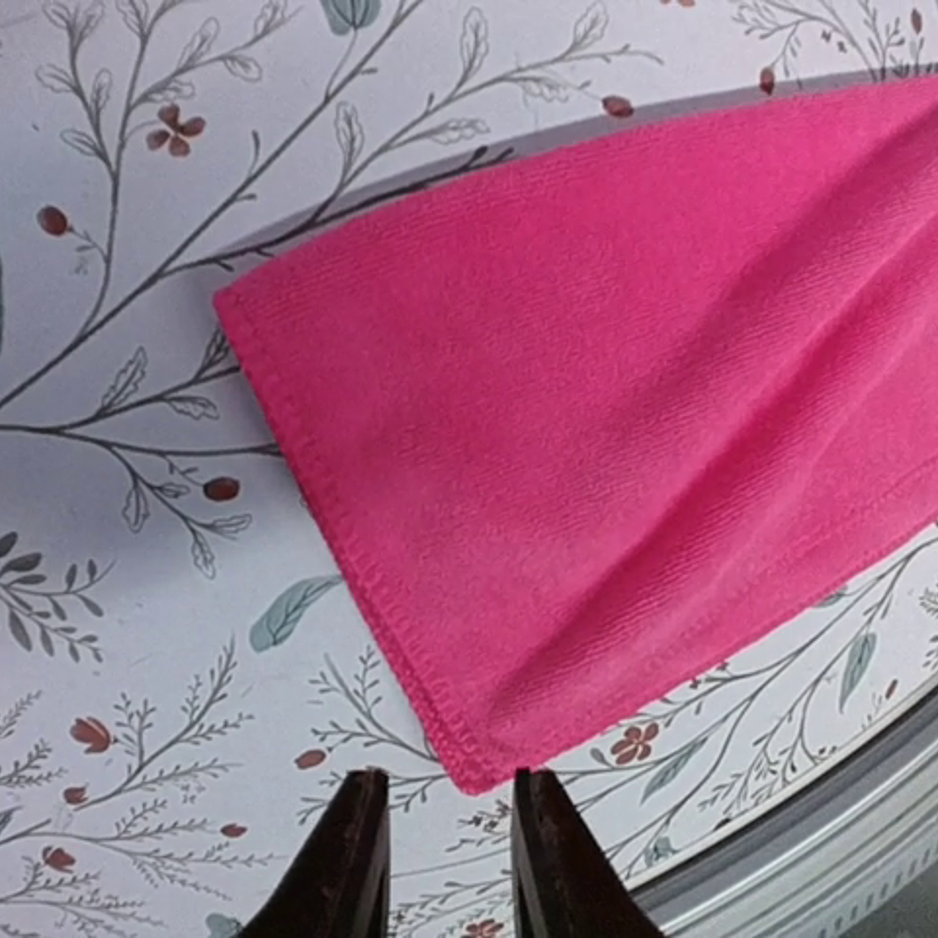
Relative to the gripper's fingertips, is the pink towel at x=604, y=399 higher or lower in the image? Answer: Higher.
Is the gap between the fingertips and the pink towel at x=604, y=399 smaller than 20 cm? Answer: Yes.
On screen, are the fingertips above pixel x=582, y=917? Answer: Yes.
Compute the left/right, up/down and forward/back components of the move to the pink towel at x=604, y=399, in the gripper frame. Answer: Right: 3.6 cm / up: 3.4 cm / forward: 8.1 cm.
